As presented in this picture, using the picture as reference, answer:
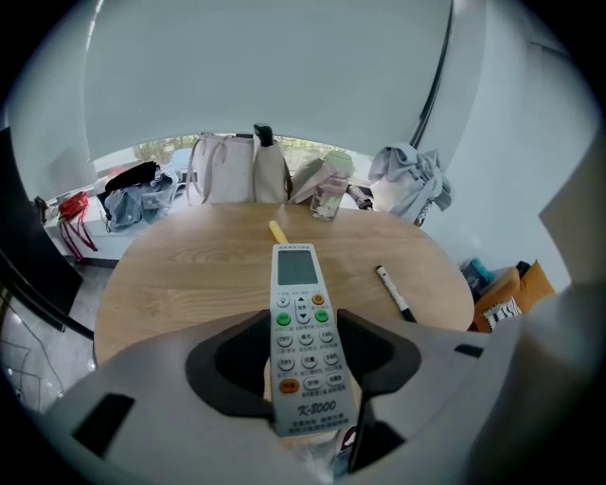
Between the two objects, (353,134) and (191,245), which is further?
(353,134)

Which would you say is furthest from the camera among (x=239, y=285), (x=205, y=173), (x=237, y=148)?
(x=205, y=173)

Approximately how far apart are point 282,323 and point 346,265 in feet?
0.740

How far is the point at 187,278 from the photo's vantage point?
0.198 m

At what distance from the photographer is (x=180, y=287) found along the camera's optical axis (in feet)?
0.600

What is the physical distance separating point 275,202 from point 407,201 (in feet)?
1.749

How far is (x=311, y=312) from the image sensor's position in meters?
0.097

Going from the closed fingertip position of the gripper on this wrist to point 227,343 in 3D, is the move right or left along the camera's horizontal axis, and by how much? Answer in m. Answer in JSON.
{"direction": "left", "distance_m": 0.042}

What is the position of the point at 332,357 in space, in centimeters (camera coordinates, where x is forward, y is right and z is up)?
(7.4, 1.8, -7.1)

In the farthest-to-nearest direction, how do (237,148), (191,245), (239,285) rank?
(237,148) → (191,245) → (239,285)

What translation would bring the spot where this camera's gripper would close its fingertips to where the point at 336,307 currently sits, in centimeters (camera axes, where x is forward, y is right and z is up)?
(10.7, 4.6, -5.2)

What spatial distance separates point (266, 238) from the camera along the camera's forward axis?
1.009 ft

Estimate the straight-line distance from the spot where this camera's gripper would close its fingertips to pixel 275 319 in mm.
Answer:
33

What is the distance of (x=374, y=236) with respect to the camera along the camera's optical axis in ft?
1.302

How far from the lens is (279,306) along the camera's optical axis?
98 millimetres

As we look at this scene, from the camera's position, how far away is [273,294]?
0.338 feet

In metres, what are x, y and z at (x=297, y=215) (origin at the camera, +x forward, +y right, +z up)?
(0.397, -0.015, 0.076)

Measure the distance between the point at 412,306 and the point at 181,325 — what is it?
0.404 metres

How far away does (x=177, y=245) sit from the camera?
0.239 m

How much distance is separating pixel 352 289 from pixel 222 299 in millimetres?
220

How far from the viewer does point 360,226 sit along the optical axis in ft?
1.374

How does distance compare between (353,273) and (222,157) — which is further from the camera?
(222,157)

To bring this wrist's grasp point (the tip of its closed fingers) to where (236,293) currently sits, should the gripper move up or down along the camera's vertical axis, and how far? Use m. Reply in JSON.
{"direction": "down", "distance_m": 0.025}

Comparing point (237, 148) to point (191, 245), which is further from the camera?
point (237, 148)

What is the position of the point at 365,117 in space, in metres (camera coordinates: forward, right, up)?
(0.511, 0.288, 0.582)

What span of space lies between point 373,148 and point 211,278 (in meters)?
0.883
